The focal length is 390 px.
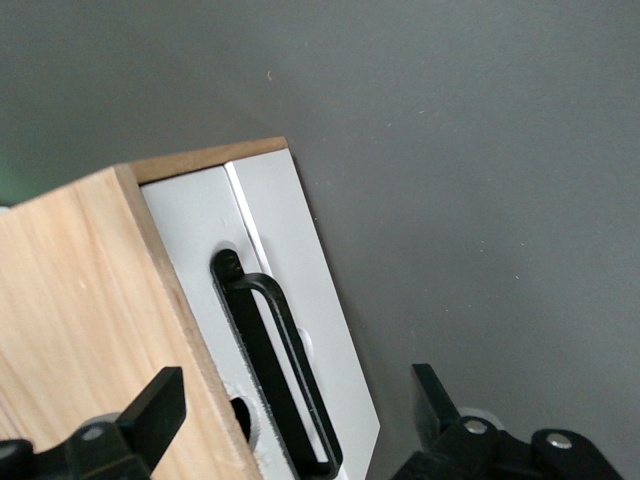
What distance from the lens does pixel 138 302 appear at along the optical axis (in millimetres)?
220

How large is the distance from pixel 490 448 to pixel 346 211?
1.003 feet

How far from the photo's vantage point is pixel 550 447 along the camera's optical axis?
0.095m

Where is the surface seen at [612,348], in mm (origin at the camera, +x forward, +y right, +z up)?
(349, 263, -95)

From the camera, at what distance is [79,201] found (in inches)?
8.30

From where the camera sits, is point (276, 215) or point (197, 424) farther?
point (276, 215)

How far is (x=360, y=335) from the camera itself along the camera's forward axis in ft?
1.414

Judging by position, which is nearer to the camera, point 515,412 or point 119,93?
point 515,412

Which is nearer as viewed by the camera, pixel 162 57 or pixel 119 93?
pixel 162 57

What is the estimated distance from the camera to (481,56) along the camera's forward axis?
310mm

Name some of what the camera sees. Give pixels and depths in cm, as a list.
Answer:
- handle [275, 371]: 28.0 cm

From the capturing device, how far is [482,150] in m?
0.333

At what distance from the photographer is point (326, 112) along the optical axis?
0.366 metres

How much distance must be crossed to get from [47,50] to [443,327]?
54.6 centimetres

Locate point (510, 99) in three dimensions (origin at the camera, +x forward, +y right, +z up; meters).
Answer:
(0.313, 0.153, 0.118)

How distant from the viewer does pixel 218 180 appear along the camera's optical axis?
27.0cm

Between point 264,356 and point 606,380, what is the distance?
323 mm

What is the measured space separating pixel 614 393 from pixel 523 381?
0.252 ft
